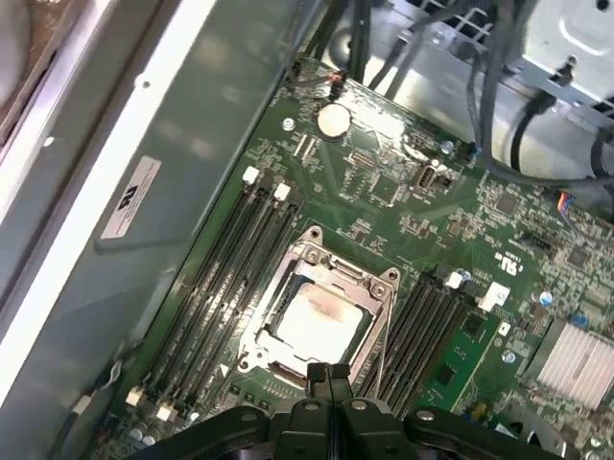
point [387, 120] depth ... 0.24 meters.
farther from camera (the cpu cover at [350, 273] vs point [214, 34]) ... The cpu cover at [350, 273].
point [560, 31]/point [464, 78] closer to camera ... Point [560, 31].
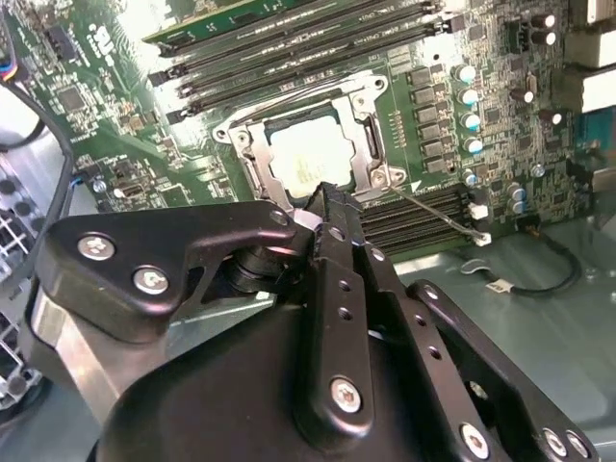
point [212, 71] depth ... 0.20 meters.
farther from camera (the small flat square cpu at [311, 157] vs point [354, 304]) ... The small flat square cpu at [311, 157].
the thin silvery cpu cover at [372, 135]/point [248, 283] closer to camera ... Point [248, 283].
